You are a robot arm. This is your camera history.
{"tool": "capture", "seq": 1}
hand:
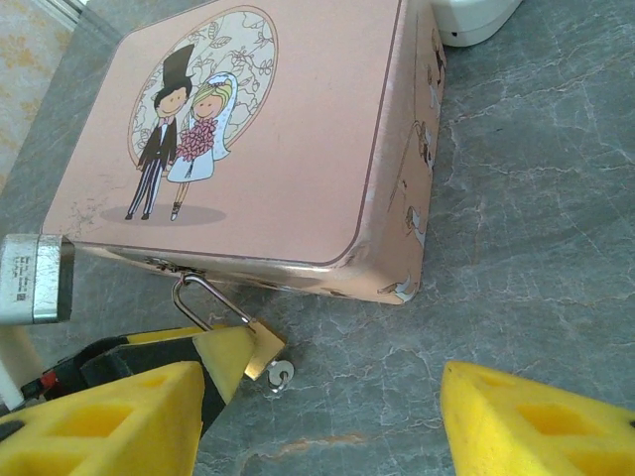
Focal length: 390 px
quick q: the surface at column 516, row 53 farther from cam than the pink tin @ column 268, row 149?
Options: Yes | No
Yes
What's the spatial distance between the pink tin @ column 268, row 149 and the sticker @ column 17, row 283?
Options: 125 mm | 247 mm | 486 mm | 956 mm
125 mm
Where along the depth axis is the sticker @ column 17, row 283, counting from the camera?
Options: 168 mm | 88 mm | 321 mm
168 mm
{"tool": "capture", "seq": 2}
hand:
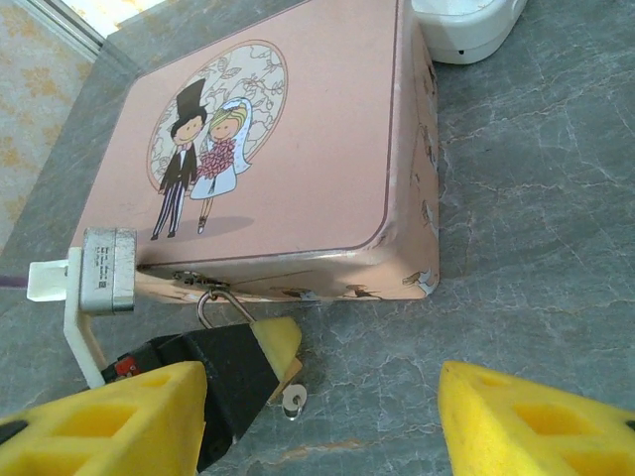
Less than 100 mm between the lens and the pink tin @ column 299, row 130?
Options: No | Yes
No
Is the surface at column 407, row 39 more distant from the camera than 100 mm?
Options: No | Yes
Yes
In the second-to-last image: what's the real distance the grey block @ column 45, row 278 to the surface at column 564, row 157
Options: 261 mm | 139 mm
261 mm
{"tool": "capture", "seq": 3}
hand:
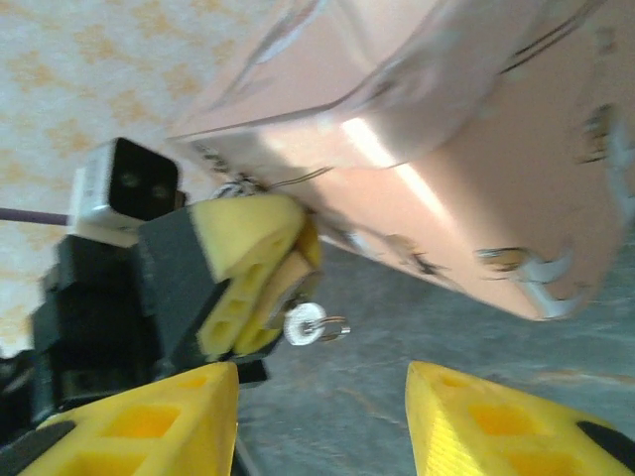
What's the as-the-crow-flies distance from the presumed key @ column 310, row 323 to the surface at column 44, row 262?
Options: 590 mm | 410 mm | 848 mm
590 mm
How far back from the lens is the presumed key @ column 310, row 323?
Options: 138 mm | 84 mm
138 mm
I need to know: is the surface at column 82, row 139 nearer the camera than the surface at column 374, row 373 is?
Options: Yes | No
No
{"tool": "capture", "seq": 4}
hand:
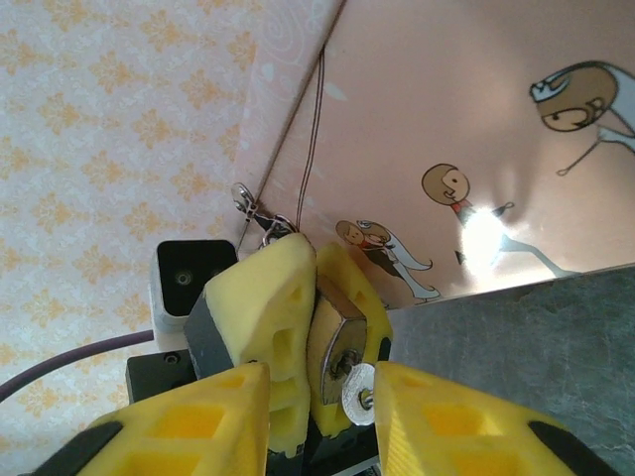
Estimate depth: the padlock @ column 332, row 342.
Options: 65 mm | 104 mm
104 mm
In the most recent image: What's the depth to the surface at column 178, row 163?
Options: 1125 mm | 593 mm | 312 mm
593 mm
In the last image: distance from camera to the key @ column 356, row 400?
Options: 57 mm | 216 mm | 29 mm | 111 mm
111 mm
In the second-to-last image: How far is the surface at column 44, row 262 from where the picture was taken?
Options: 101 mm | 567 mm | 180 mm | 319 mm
567 mm
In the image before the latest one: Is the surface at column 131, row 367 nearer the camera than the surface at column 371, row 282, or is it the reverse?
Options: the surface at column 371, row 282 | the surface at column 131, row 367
the surface at column 131, row 367
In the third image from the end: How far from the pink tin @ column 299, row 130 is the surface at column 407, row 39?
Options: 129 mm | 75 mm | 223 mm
75 mm
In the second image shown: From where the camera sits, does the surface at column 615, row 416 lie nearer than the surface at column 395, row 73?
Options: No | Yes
Yes
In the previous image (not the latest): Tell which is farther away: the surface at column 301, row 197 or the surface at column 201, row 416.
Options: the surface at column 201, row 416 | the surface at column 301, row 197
the surface at column 301, row 197
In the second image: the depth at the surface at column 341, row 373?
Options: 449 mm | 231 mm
231 mm
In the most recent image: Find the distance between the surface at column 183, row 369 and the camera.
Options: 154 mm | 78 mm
154 mm
